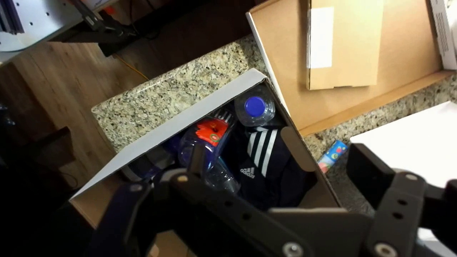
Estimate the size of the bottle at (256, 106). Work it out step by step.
True span ≈ 6.3 cm
Edge pixels: (237, 117), (272, 98)
Span in pixels = sqrt((272 - 237)^2 + (117 - 98)^2) = 40 px
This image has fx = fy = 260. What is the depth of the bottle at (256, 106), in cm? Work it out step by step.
Depth = focal length * true span / span in pixels = 260 * 6.3 / 40 = 41.0 cm
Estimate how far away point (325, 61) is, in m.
0.61
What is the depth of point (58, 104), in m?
1.54
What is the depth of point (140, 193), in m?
0.10
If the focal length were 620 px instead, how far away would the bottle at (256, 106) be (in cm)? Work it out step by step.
Depth = focal length * true span / span in pixels = 620 * 6.3 / 40 = 97.7 cm
